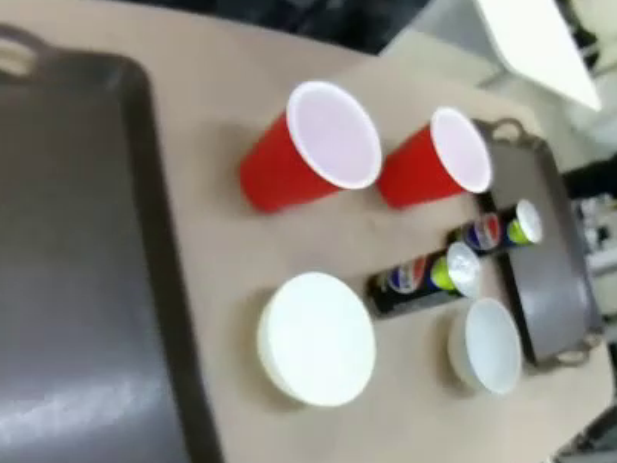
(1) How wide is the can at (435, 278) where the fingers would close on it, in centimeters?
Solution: 4.7 centimeters
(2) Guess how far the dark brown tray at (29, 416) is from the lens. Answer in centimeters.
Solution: 33.0 centimeters
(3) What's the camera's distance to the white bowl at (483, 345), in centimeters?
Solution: 63.8 centimeters
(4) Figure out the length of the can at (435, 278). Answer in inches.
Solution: 4.8 inches
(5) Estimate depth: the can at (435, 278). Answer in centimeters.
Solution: 50.8 centimeters
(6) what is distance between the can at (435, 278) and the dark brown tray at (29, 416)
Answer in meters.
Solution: 0.361 meters
